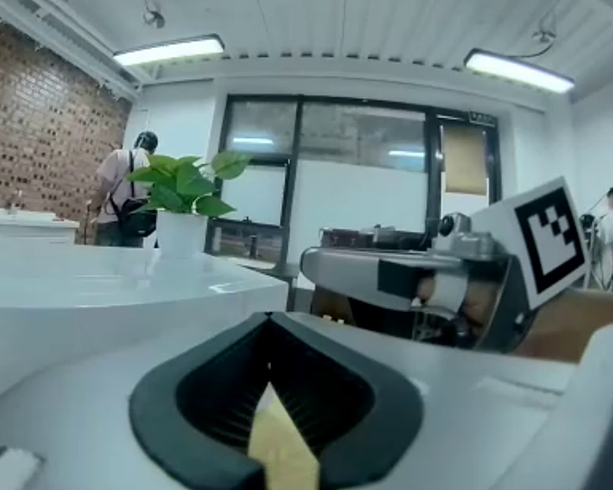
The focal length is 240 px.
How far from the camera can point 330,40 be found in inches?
73.78

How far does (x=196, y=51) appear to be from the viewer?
151.3cm

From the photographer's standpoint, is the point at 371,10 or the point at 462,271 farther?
the point at 371,10

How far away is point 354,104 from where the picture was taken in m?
2.591

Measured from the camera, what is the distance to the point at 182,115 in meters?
2.408

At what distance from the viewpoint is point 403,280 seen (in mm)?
138

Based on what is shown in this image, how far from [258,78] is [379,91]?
4.646 feet

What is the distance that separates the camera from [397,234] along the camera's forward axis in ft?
4.363

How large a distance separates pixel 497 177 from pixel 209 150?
3490 millimetres

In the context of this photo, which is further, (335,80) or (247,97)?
(247,97)

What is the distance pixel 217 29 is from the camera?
168.1cm

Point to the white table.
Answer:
[72, 291]

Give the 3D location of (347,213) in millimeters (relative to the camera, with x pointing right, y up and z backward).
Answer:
(473, 346, -2717)

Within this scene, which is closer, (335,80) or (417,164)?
(335,80)

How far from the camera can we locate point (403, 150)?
262.3 centimetres

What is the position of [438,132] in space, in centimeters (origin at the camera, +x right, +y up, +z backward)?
(163.4, 128.8, -255.2)

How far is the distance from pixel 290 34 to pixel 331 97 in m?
0.941

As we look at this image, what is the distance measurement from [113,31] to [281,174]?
254.6 cm
